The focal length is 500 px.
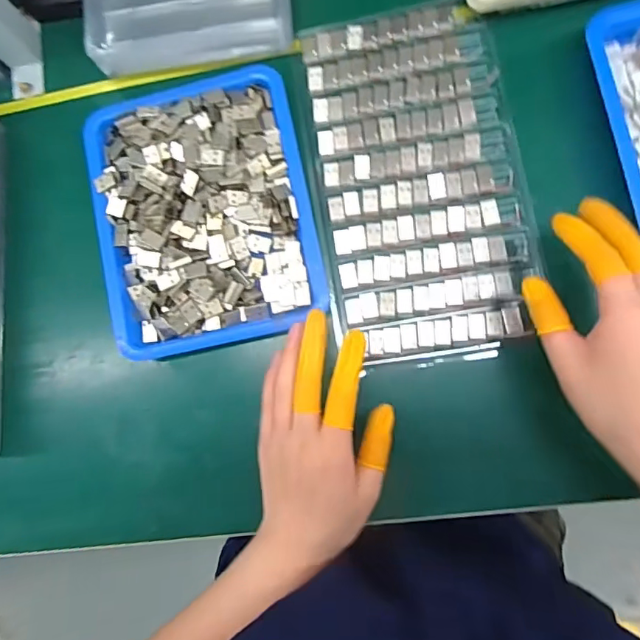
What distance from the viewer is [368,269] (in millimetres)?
403

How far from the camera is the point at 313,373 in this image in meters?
0.338

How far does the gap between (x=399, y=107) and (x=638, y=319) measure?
234 mm

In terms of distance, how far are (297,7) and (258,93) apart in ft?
0.386

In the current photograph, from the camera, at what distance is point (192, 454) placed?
0.410 m

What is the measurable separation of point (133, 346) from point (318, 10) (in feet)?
1.134

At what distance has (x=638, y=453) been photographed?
30.6 cm

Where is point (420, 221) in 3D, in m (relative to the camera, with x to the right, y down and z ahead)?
(0.077, -0.079, 0.403)

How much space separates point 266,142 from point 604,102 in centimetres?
25.3

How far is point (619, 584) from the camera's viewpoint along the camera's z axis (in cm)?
111.3

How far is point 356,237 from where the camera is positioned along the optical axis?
406 mm

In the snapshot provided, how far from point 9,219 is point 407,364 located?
0.375 metres

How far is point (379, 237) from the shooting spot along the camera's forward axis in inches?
15.94

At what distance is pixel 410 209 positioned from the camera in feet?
1.327

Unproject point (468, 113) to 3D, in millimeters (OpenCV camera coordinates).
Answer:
(116, -166, 409)

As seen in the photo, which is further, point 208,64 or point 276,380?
point 208,64

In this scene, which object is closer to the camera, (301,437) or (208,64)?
(301,437)

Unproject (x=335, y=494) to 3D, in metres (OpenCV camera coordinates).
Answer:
(0.008, 0.112, 0.331)

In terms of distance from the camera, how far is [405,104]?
411 millimetres

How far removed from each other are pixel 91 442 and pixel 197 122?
280 millimetres
